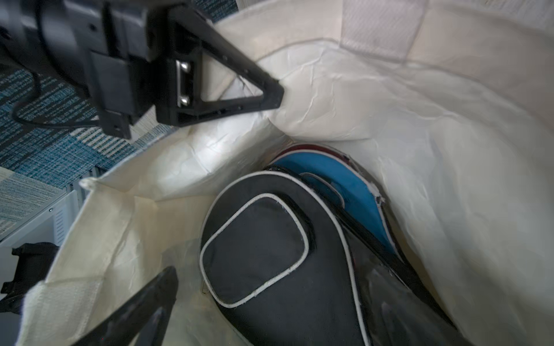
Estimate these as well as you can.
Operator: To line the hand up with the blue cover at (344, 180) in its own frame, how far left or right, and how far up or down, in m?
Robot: right by 0.086m, down by 0.029m
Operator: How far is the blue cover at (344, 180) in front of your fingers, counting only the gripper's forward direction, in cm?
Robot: around 15.1cm
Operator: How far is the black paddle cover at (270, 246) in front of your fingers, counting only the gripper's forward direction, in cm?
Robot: around 10.4cm
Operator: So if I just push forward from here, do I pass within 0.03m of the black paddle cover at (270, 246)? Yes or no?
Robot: no
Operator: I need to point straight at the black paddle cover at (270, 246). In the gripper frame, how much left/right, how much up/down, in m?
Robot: left by 0.005m, down by 0.086m
